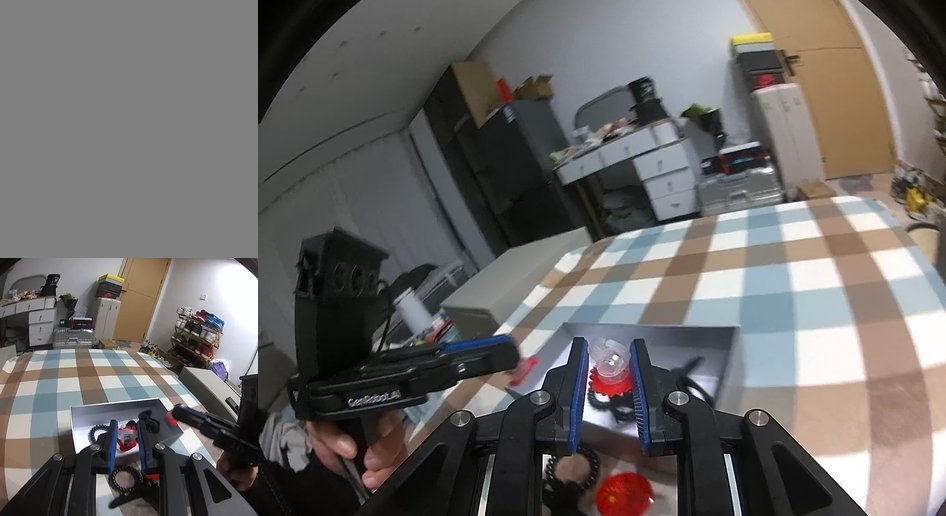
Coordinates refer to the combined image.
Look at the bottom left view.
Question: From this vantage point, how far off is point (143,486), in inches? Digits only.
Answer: 5.9

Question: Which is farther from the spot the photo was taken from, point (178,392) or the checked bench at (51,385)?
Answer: point (178,392)

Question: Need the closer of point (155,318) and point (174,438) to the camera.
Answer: point (174,438)

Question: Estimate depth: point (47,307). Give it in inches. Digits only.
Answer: 38.7

